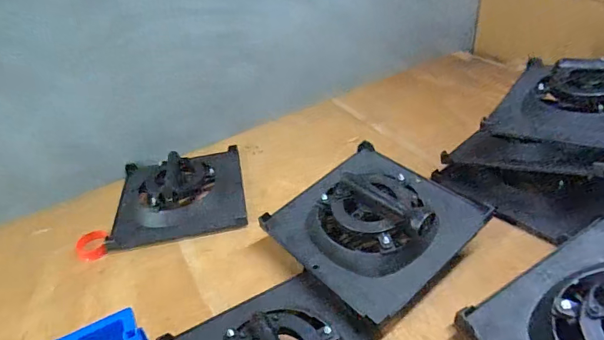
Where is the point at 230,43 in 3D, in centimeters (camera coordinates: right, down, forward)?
(-19.8, -34.7, 111.9)

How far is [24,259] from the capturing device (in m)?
0.823

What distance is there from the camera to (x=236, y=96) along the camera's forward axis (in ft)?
3.855

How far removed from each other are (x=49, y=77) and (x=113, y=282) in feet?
1.572

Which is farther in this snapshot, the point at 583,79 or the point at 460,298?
the point at 583,79

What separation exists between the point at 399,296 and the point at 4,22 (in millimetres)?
903

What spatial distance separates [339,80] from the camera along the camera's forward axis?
50.37 inches

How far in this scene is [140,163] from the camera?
1049 mm

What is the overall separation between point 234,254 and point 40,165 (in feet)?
1.722

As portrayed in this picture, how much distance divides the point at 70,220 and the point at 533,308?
0.916m

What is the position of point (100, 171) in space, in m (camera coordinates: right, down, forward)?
(-0.504, 0.004, 1.003)

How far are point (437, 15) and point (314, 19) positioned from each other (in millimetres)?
480

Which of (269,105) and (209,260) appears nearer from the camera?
(209,260)

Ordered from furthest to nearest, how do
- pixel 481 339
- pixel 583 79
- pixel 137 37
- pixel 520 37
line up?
1. pixel 520 37
2. pixel 137 37
3. pixel 583 79
4. pixel 481 339

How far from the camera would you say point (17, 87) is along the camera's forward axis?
85.1 cm

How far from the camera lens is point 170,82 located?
105.7 centimetres

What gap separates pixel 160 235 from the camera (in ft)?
2.772

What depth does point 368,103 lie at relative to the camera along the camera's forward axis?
4.077 feet

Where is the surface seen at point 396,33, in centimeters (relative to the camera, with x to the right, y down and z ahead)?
(30.6, -44.2, 133.9)

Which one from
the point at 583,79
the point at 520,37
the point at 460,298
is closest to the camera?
the point at 460,298

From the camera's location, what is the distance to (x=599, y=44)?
117.5 centimetres

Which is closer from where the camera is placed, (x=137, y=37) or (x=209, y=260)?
(x=209, y=260)

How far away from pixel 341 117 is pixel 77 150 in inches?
27.84
